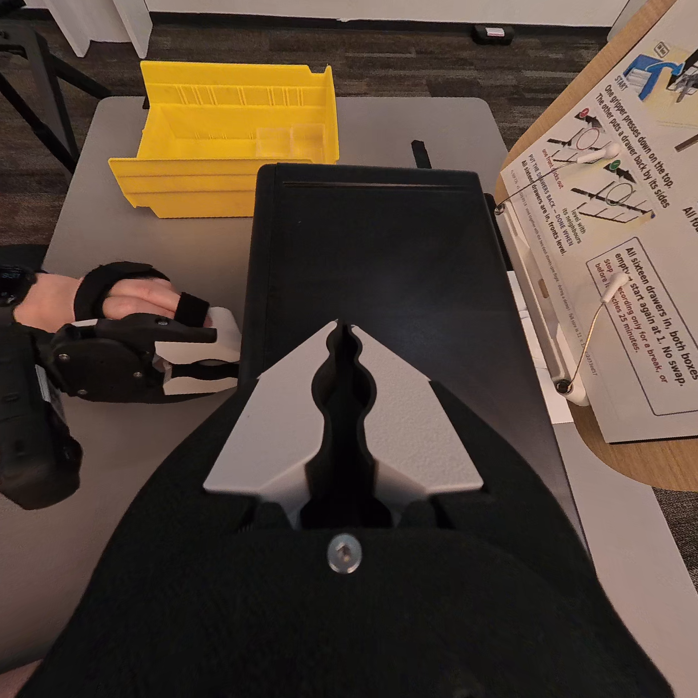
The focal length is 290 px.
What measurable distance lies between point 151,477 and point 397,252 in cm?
16.5

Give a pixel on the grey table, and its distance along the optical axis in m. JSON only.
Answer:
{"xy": [151, 241], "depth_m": 0.433}

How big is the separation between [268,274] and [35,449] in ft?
0.506

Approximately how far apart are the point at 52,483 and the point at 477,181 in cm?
32.2

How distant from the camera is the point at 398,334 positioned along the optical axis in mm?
162

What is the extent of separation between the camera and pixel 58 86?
43.33 inches

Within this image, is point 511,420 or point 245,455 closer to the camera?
point 245,455

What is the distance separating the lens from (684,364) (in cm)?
18.8

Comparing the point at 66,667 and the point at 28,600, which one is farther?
the point at 28,600

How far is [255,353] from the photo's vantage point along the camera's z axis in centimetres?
15.3

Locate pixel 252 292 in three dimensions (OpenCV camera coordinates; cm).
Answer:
(-5.5, -3.2, 16.7)

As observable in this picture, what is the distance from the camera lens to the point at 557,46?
7.151 feet

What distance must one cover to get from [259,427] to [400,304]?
4.52 inches

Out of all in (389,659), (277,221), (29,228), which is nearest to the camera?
(389,659)

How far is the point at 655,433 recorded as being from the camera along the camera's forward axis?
19.6 cm

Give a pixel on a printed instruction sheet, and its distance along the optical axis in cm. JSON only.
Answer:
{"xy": [619, 245], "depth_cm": 22.4}

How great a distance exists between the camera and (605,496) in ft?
1.106

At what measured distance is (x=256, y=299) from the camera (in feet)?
0.543

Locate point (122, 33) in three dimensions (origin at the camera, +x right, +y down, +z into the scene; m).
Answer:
(-1.424, -1.984, 1.842)
